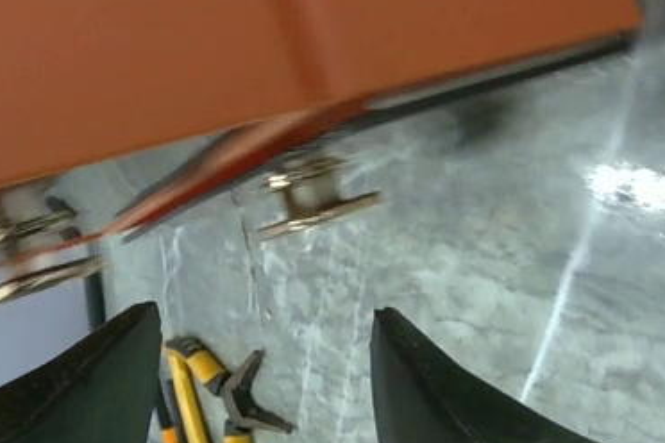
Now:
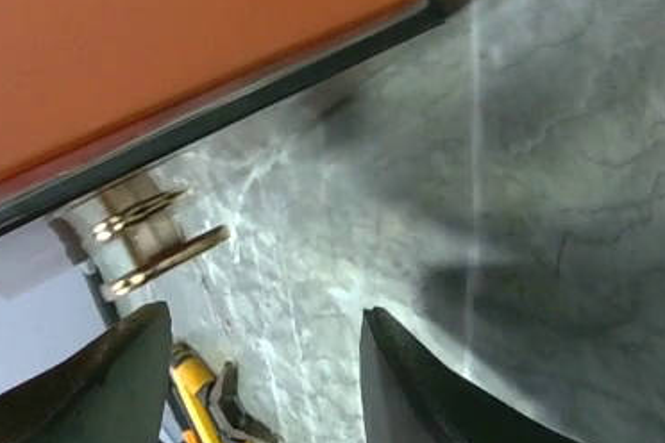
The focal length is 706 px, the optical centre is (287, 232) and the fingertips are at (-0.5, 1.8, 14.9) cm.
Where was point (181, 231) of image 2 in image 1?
[340, 191]
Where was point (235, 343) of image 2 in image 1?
[269, 333]
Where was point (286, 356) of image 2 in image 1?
[336, 340]
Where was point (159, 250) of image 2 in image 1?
[316, 205]
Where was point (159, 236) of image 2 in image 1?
[319, 194]
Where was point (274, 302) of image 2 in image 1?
[340, 288]
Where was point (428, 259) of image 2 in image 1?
[537, 242]
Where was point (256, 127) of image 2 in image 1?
[385, 128]
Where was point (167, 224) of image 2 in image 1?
[328, 184]
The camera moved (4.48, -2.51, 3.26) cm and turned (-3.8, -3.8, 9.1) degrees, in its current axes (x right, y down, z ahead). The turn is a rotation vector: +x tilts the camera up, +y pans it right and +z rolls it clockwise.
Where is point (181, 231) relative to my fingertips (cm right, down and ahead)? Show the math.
In image 1: (340, 191)
Lens distortion: small
Without the rotation = (340, 191) rotated by (3.8, 3.8, -9.1) degrees = (377, 132)
Disparity in x = 377 − 181 = 196 px
Pixels from centre = 377 − 287 = 90 px
Depth = (focal length × move right − pixels from centre × move ahead) ÷ disparity = (706 × 4.48 − 90 × 3.26) ÷ 196 = (3162.88 − 293.4) ÷ 196 = 2869.48 ÷ 196 = 14.6 cm
Right of the camera = (x − centre x) × depth ÷ focal length = (181 − 287) × 14.6 ÷ 706 = -2.2 cm
Down from the camera = (y − centre y) × depth ÷ focal length = (231 − 232) × 14.6 ÷ 706 = 0.0 cm
Offset = (right, down, depth) − fingertips = (-2.2, 0.0, 14.6) − (-0.5, 1.8, 14.9) = (-1.7, -1.8, -0.3) cm
Would the fingertips close on that exact spot? maybe
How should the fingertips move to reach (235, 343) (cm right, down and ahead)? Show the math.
In image 1: (269, 333)
Lens distortion: small
Without the rotation = (269, 333) rotated by (3.8, 3.8, -9.1) degrees = (328, 284)
Disparity in x = 328 − 235 = 93 px
Pixels from centre = 328 − 287 = 41 px
Depth = (focal length × move right − pixels from centre × move ahead) ÷ disparity = (706 × 4.48 − 41 × 3.26) ÷ 93 = (3162.88 − 133.66) ÷ 93 = 3029.22 ÷ 93 = 32.6 cm
Right of the camera = (x − centre x) × depth ÷ focal length = (235 − 287) × 32.6 ÷ 706 = -2.4 cm
Down from the camera = (y − centre y) × depth ÷ focal length = (343 − 232) × 32.6 ÷ 706 = 5.1 cm
Offset = (right, down, depth) − fingertips = (-2.4, 5.1, 32.6) − (-0.5, 1.8, 14.9) = (-1.9, 3.3, 17.7) cm
Would the fingertips close on that exact spot? no
